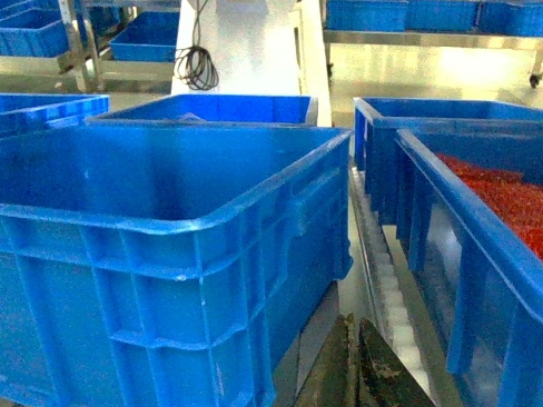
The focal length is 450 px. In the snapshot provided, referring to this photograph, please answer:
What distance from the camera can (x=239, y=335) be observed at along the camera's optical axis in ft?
0.91

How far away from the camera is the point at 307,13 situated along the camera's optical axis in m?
1.38

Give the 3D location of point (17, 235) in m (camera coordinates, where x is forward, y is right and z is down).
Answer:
(0.278, -0.152, 0.019)

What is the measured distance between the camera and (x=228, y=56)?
4.422ft

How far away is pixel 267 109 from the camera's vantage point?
1.09 meters

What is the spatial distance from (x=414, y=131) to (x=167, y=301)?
49.4cm

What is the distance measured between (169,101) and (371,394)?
101.1 cm

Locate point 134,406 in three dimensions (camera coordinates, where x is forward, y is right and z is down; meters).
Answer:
(0.287, -0.088, 0.131)

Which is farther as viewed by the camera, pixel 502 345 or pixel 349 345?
pixel 502 345

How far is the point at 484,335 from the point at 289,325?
151 millimetres

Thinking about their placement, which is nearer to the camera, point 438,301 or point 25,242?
point 25,242

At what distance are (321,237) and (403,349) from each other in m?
0.14

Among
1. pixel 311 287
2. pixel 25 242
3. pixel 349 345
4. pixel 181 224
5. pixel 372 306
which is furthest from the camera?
pixel 372 306

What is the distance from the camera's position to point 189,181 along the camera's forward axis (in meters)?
0.62

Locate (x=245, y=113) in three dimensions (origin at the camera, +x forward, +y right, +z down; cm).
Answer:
(109.6, -6.2, -21.6)

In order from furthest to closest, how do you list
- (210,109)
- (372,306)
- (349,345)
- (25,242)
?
(210,109), (372,306), (25,242), (349,345)

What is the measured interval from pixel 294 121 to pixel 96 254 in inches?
34.44

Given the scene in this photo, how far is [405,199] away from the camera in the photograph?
2.054 ft

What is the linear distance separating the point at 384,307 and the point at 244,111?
0.73 meters

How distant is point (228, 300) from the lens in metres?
0.26

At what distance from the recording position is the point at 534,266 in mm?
216

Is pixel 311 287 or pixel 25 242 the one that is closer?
pixel 25 242

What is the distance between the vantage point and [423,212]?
1.636 feet
